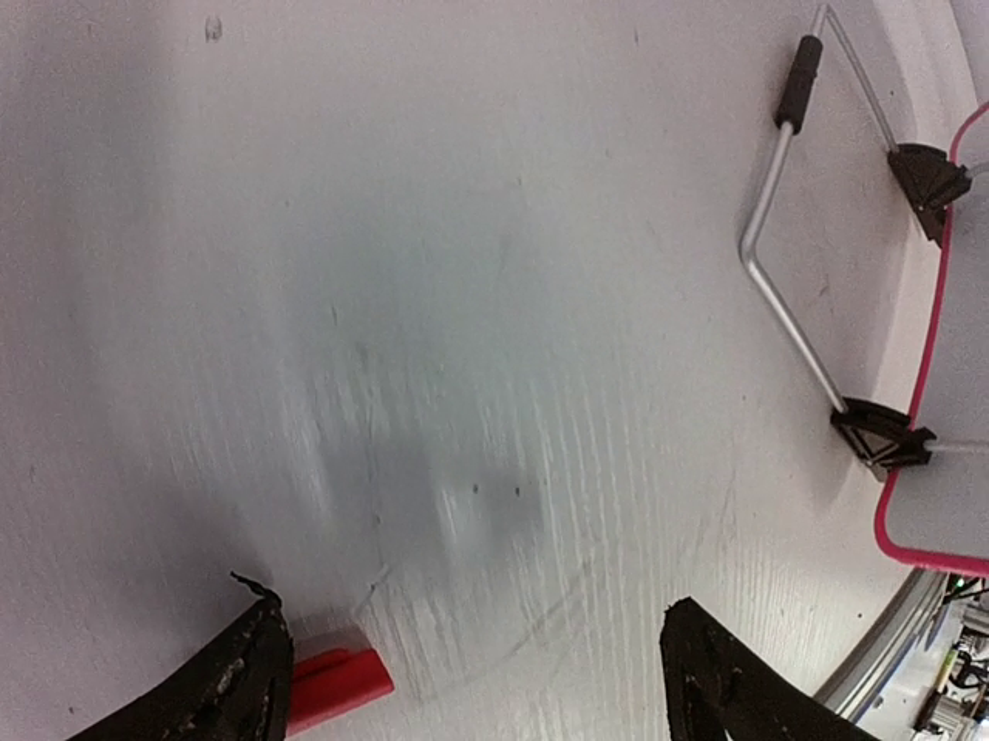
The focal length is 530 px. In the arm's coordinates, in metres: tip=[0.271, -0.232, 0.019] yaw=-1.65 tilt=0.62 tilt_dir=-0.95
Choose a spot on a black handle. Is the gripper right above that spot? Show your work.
Black handle: at (805, 65)
Where the gripper would land: (440, 586)
Offset right in the image ~ 0.144 m
Offset up in the image ~ 0.161 m
Image right, in the arm's axes = (cos(yaw), sin(yaw)) = (cos(-1.65), sin(-1.65)) = (-0.079, -0.997)
Image up, in the arm's axes = (-sin(yaw), cos(yaw)) = (0.997, -0.079)
Move = offset right * image right + offset up * image up = 0.144 * (-0.079, -0.997) + 0.161 * (0.997, -0.079) = (0.149, -0.156) m
Target = tip + move = (0.271, -0.232) + (0.149, -0.156) = (0.420, -0.388) m
Length of the move = sqrt(0.149**2 + (-0.156)**2) = 0.216 m
Lined up (within 0.02 m)? 0.216 >= 0.02, so no
